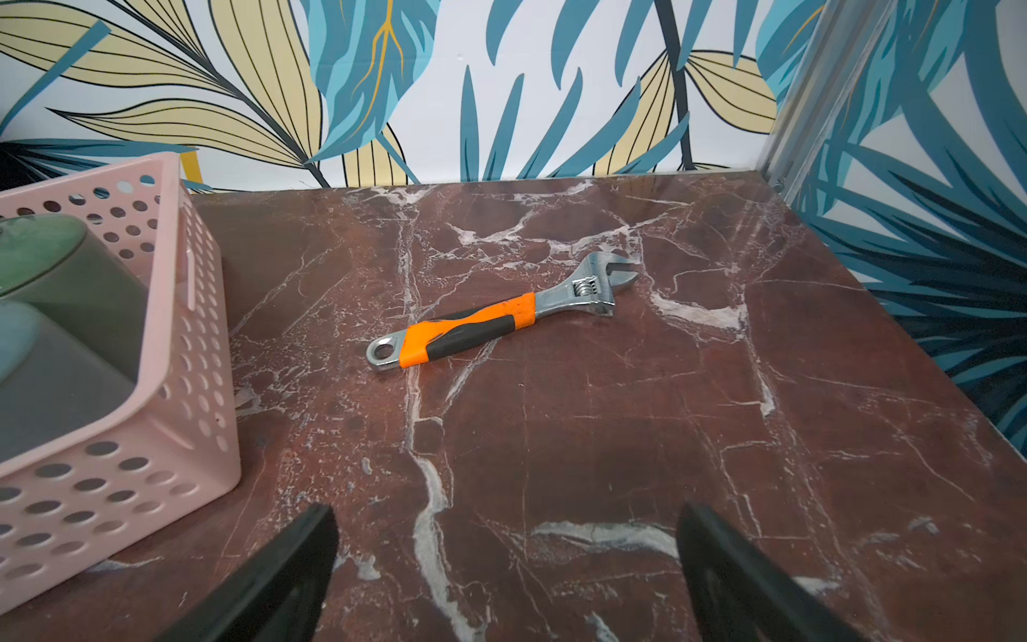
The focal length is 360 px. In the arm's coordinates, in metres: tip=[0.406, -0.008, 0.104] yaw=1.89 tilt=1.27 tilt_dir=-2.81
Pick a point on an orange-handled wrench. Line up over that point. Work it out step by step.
Orange-handled wrench: pixel (440, 337)
Spot straight below the gripper: (513, 600)
Offset right in the image ≈ -0.046 m
Offset up in the image ≈ 0.128 m
Image right, in the arm's axes = (cos(yaw), sin(yaw)) = (cos(1.89), sin(1.89)) = (-0.314, 0.949)
Image up, in the arm's axes = (-sin(yaw), cos(yaw)) = (-0.949, -0.314)
Move = offset right * image right + offset up * image up = -0.046 * (-0.314, 0.949) + 0.128 * (-0.949, -0.314) = (-0.107, -0.084) m
Target = tip + move = (0.406, -0.008) + (-0.107, -0.084) = (0.299, -0.092) m
Distance to move = sqrt((-0.107)^2 + (-0.084)^2) = 0.136 m
Lined up already (within 0.02 m)? 0.136 >= 0.02, so no
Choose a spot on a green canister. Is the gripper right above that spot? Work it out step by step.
Green canister: pixel (83, 299)
Spot straight below the gripper: (513, 600)
Offset right in the image ≈ -0.238 m
Offset up in the image ≈ 0.117 m
Image right, in the arm's axes = (cos(yaw), sin(yaw)) = (cos(1.89), sin(1.89)) = (-0.314, 0.949)
Image up, in the arm's axes = (-sin(yaw), cos(yaw)) = (-0.949, -0.314)
Move = offset right * image right + offset up * image up = -0.238 * (-0.314, 0.949) + 0.117 * (-0.949, -0.314) = (-0.036, -0.263) m
Target = tip + move = (0.406, -0.008) + (-0.036, -0.263) = (0.370, -0.271) m
Distance to move = sqrt((-0.036)^2 + (-0.263)^2) = 0.265 m
Lined up (within 0.02 m)? 0.265 >= 0.02, so no
